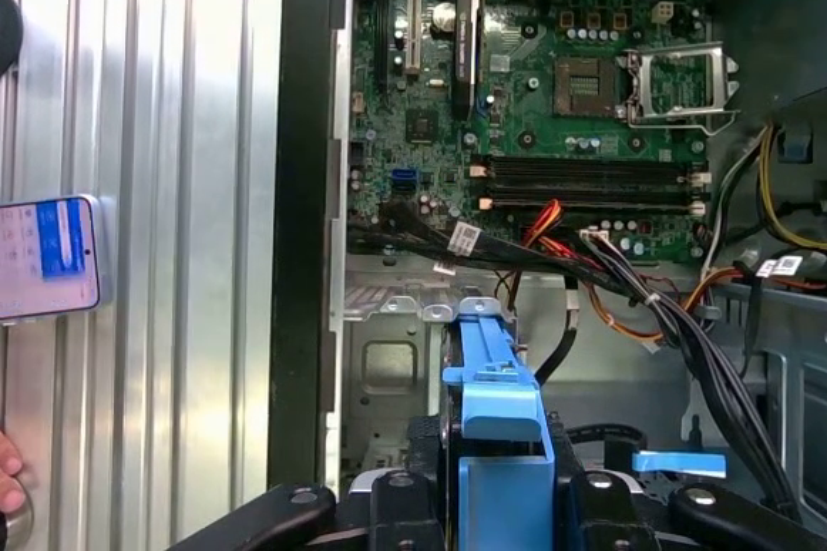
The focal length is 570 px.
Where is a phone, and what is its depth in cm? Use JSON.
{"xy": [51, 251], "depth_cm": 36.9}
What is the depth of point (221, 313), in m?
0.384
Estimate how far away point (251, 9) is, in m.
0.390
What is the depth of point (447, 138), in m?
0.378
